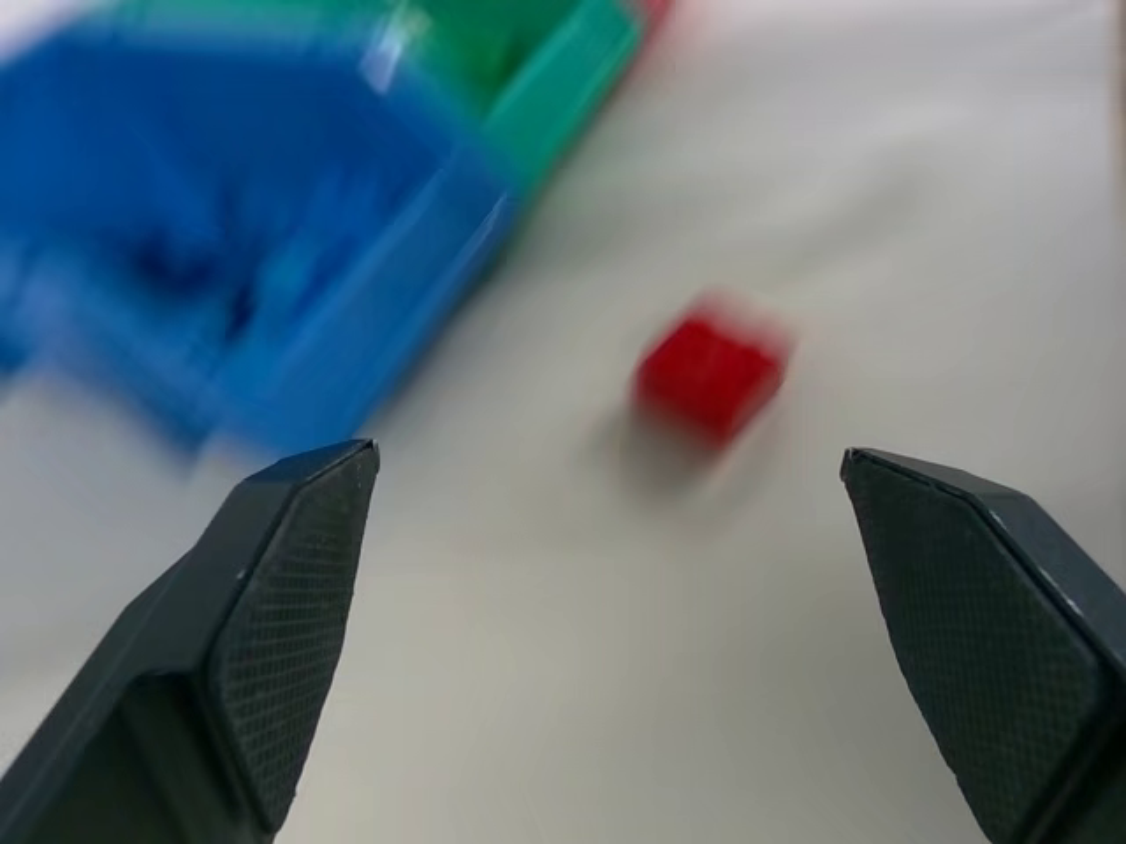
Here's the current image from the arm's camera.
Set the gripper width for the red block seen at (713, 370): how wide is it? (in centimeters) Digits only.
3.5
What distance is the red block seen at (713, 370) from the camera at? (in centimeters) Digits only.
19.0
